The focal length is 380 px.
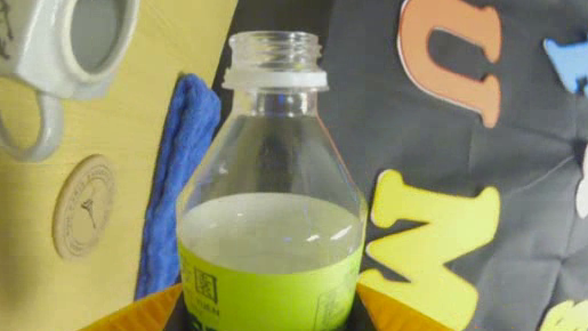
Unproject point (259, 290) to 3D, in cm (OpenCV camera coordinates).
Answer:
(-0.8, 3.7, 9.0)

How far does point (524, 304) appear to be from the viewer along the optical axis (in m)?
0.721

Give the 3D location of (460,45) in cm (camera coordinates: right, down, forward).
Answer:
(40.1, -31.3, 76.5)

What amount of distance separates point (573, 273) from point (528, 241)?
0.886ft

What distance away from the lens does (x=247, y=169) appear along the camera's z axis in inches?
3.67

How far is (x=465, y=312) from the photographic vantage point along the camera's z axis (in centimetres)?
68.6

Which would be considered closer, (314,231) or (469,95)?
(314,231)

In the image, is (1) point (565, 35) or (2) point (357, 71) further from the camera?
(1) point (565, 35)

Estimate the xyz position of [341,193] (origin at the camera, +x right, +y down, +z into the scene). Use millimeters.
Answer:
(13, 9, 98)

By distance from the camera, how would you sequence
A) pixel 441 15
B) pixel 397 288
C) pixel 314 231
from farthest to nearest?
1. pixel 441 15
2. pixel 397 288
3. pixel 314 231

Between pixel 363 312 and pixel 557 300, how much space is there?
3.336ft

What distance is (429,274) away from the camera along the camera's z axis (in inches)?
26.85

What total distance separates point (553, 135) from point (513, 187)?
23.4 centimetres

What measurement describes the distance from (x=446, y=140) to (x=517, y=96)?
0.278m

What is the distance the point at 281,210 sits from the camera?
91 millimetres

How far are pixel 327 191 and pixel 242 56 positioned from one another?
0.152 ft

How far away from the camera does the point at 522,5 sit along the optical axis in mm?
819

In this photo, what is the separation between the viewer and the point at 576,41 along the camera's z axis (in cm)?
86.0

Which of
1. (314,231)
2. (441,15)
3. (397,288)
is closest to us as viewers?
(314,231)

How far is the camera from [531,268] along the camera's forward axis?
2.410 feet

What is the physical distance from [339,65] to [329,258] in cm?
66.3

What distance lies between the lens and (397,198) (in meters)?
0.691
